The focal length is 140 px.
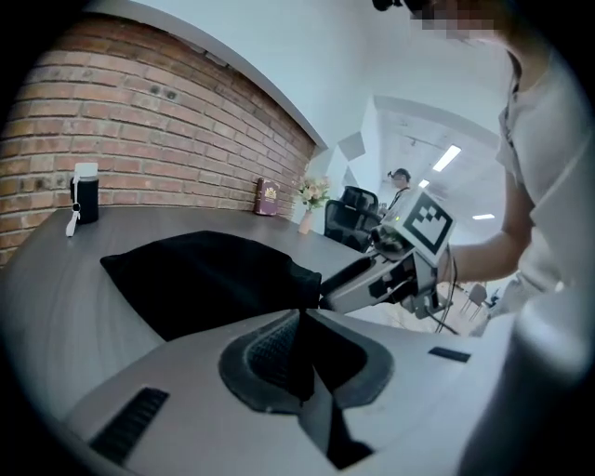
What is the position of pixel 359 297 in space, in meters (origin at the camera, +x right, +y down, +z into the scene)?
(0.068, 0.066, 0.145)

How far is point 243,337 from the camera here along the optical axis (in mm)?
64

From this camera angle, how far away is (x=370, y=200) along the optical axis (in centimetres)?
98.3

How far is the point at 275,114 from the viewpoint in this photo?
68.2cm

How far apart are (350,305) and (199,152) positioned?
2.472 ft

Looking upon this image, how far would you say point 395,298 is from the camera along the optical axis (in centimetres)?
15.1

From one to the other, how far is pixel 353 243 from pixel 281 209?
666 millimetres

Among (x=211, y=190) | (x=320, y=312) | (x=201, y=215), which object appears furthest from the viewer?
(x=211, y=190)

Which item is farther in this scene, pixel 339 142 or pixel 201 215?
pixel 339 142

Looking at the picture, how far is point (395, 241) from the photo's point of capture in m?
0.142

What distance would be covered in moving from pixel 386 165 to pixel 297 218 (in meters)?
4.220

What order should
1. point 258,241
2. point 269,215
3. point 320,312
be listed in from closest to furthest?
point 320,312, point 258,241, point 269,215

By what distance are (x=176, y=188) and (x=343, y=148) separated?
1.282 meters

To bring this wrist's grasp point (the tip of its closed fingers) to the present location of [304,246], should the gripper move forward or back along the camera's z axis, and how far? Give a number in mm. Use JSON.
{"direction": "forward", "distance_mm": 441}

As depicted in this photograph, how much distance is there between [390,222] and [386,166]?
5.081 metres

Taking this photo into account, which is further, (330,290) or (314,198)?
(314,198)

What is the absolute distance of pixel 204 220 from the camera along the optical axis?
18.11 inches

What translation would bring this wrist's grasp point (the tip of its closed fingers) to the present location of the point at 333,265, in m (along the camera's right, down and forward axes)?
(0.107, 0.039, 0.351)

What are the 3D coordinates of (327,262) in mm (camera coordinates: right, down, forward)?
(97, 84, 470)

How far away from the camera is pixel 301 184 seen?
25.47 inches

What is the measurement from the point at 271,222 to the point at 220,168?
382mm

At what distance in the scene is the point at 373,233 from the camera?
0.190 m

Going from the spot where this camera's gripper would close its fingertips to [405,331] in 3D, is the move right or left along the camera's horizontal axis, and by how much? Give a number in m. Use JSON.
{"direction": "right", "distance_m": 0.051}

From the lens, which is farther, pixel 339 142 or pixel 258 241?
pixel 339 142

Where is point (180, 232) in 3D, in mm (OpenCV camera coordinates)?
(-327, -15, 321)

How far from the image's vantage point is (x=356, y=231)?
3.568 feet

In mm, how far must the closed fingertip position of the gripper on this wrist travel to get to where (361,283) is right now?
70
